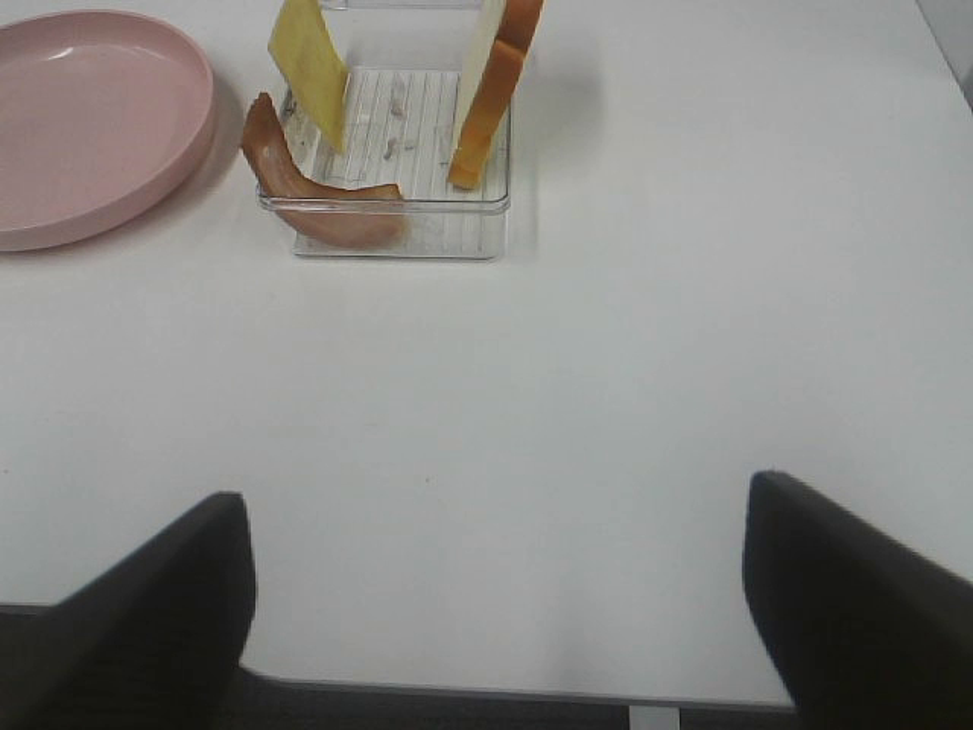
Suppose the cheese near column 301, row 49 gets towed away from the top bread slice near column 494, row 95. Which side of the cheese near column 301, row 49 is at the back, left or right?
Right
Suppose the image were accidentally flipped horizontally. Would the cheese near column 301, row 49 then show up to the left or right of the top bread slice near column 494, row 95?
Right
